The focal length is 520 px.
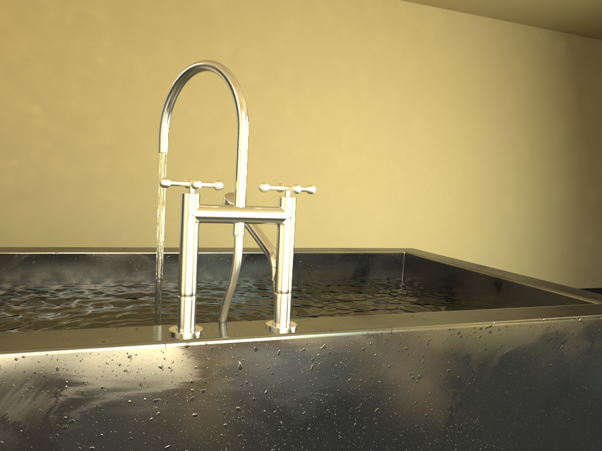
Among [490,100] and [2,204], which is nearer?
[2,204]

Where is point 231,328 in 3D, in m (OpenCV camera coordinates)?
(-0.12, 0.19, 0.88)

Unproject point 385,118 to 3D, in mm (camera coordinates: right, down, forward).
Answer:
(761, -890, 4671)

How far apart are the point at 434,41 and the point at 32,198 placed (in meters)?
3.64

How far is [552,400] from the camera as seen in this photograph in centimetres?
108

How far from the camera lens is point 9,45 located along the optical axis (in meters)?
3.59

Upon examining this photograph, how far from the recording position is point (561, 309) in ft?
3.77

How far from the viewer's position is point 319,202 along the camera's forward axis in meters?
4.51

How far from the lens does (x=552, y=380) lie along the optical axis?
1.08 metres

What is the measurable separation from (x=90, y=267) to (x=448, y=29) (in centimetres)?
422

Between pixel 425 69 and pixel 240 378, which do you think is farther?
pixel 425 69

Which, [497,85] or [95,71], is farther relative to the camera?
[497,85]

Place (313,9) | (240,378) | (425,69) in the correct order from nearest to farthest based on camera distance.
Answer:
(240,378) → (313,9) → (425,69)

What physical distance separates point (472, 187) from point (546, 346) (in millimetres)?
4209

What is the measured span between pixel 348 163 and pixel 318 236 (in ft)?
2.27

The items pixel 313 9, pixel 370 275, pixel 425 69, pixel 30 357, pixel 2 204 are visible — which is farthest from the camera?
pixel 425 69

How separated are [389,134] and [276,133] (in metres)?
1.07

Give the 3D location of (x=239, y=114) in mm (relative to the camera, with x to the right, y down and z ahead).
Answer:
(-100, -167, 845)

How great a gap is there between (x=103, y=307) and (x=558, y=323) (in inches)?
44.1

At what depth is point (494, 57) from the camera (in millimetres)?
5038

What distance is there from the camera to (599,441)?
3.74ft

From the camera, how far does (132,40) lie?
152 inches

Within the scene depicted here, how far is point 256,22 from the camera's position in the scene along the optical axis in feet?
13.7
